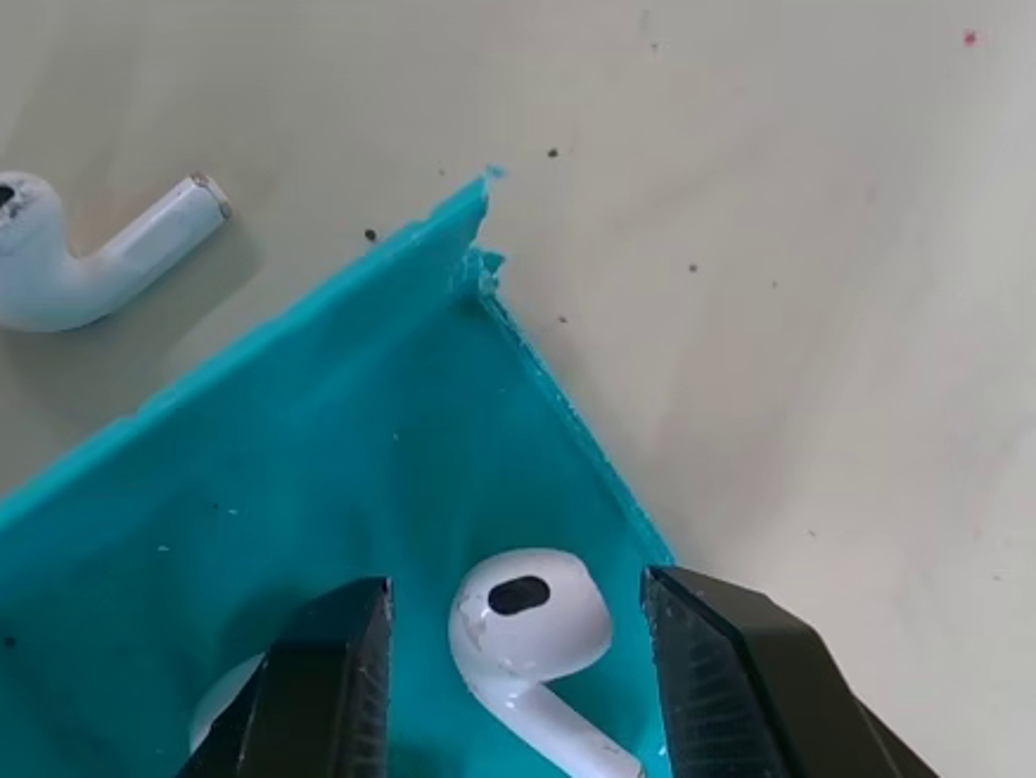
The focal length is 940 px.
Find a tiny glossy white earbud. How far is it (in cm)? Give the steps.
Pixel: (532, 641)
Opposite edges: (513, 552), (560, 770)
Span in pixels = √((560 - 513)² + (770 - 552)²) = 223 px
Actual span ≈ 3.2 cm
Depth = focal length × actual span / span in pixels = 940 × 3.2 / 223 = 13.5 cm
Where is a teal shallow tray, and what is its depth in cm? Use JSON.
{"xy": [79, 667], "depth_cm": 12.3}
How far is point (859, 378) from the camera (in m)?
0.164
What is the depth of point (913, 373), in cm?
16.6
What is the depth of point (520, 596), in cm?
12.6
